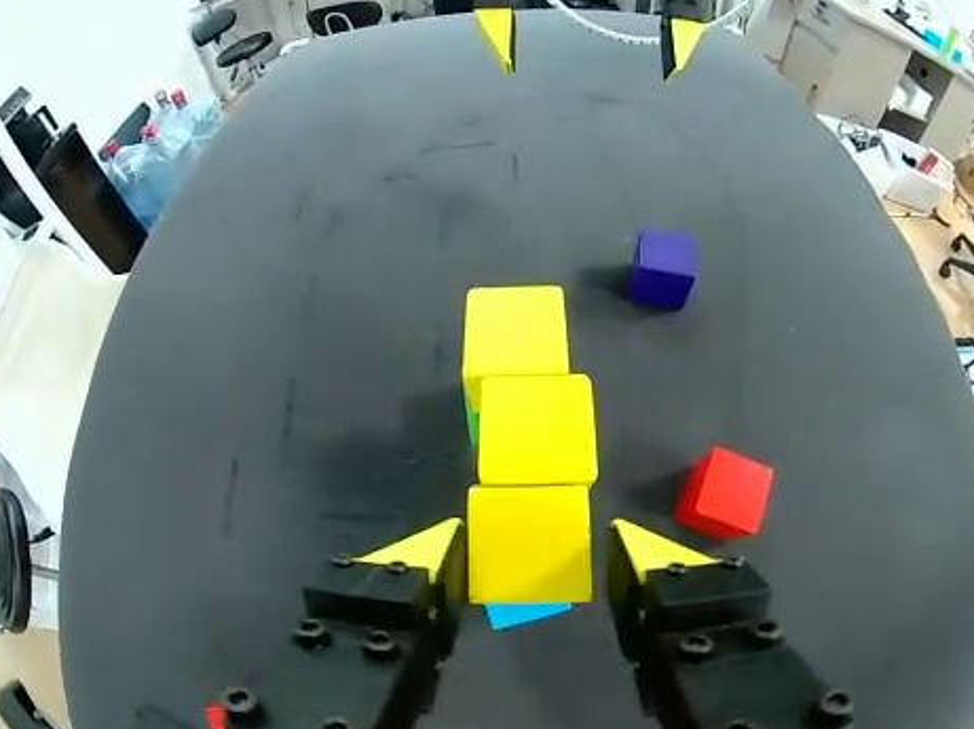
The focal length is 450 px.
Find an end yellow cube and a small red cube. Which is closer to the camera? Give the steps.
End yellow cube: at (518, 322), depth ≈ 13.1 cm
Small red cube: at (723, 497), depth ≈ 16.4 cm
Compare the depths: 13.1 < 16.4
Closer to the camera: end yellow cube
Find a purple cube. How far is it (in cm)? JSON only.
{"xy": [668, 254], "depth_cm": 22.4}
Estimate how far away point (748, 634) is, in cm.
6.1
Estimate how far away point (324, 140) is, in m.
0.332
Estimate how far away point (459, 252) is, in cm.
26.3
